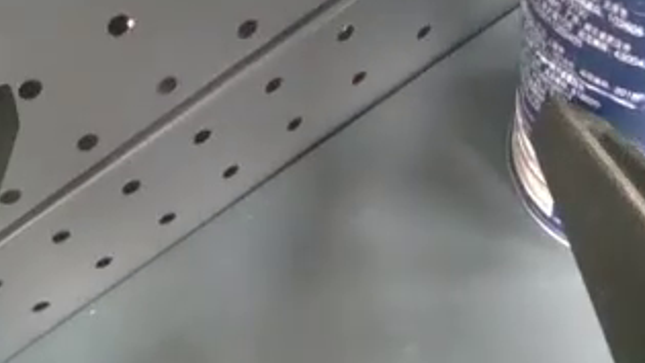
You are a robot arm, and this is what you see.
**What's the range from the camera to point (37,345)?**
Around 0.217 metres.

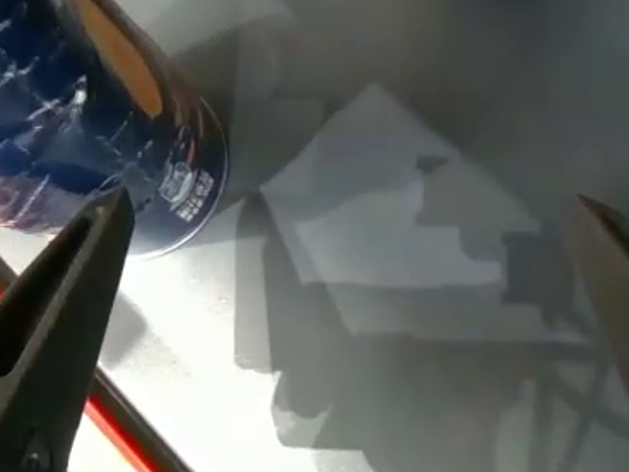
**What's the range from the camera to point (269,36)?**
Around 0.223 metres.

